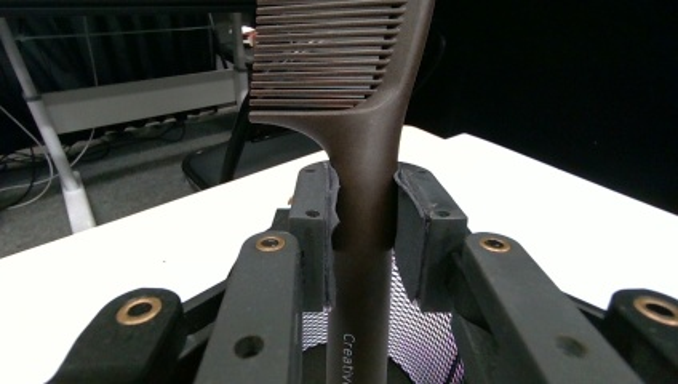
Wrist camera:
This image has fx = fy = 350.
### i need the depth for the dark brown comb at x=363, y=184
The dark brown comb at x=363, y=184 has a depth from the camera of 0.098 m.

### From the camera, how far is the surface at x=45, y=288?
The surface at x=45, y=288 has a depth from the camera of 0.244 m.

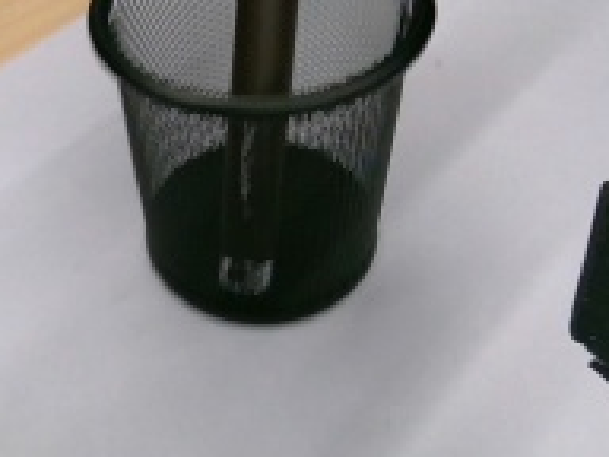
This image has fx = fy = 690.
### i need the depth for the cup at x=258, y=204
The cup at x=258, y=204 has a depth from the camera of 0.185 m.

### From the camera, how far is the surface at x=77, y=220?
The surface at x=77, y=220 has a depth from the camera of 0.255 m.

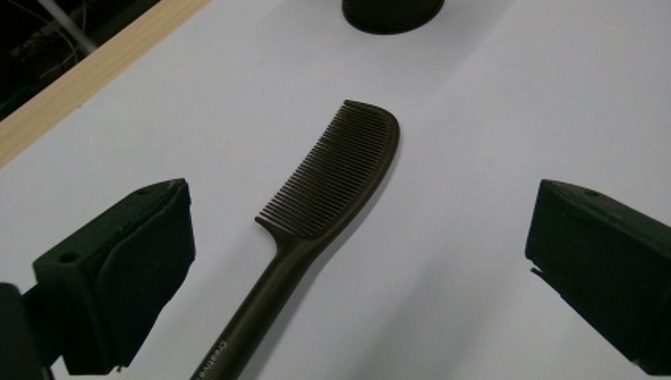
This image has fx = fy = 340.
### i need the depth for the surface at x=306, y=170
The surface at x=306, y=170 has a depth from the camera of 0.216 m.

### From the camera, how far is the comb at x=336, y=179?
The comb at x=336, y=179 has a depth from the camera of 0.206 m.

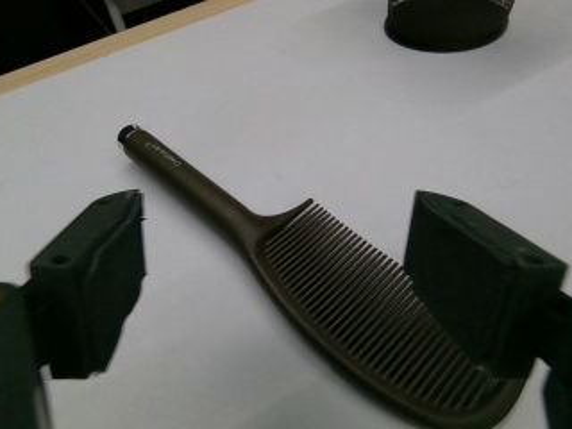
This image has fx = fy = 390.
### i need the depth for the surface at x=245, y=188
The surface at x=245, y=188 has a depth from the camera of 0.208 m.

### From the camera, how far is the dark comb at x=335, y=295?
The dark comb at x=335, y=295 has a depth from the camera of 0.159 m.

